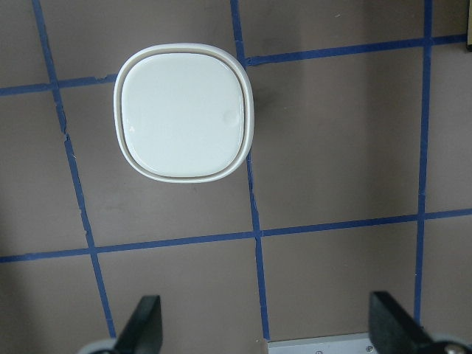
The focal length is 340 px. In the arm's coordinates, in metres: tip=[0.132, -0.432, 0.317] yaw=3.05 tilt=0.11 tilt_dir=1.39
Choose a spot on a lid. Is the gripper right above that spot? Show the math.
Lid: pixel (184, 110)
Going straight down, the gripper lands at: (249, 172)
Gap right in the picture ~ -0.061 m
Gap up in the picture ~ 0.087 m
Picture right, in the arm's axes = (cos(yaw), sin(yaw)) = (cos(3.05), sin(3.05)) = (-0.996, 0.091)
Picture up, in the arm's axes = (-sin(yaw), cos(yaw)) = (-0.091, -0.996)
Move = gap right * picture right + gap up * picture up = -0.061 * (-0.996, 0.091) + 0.087 * (-0.091, -0.996) = (0.053, -0.092) m
New position = tip + move = (0.132, -0.432) + (0.053, -0.092) = (0.185, -0.524) m
Length of the move = sqrt(0.053**2 + (-0.092)**2) = 0.106 m
Lined up (within 0.02 m)? 0.106 >= 0.02, so no
